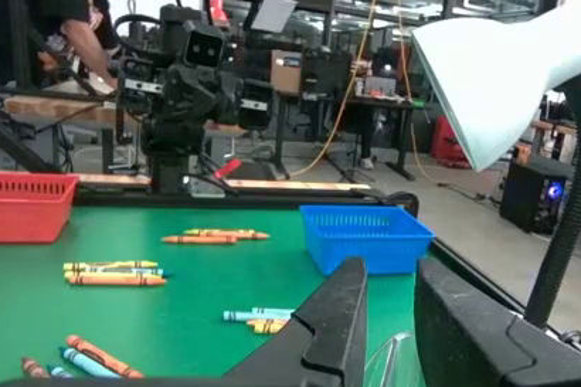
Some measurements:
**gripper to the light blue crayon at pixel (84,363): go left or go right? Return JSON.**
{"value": "left"}

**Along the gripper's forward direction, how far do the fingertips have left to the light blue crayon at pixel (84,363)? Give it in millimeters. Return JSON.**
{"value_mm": 184}

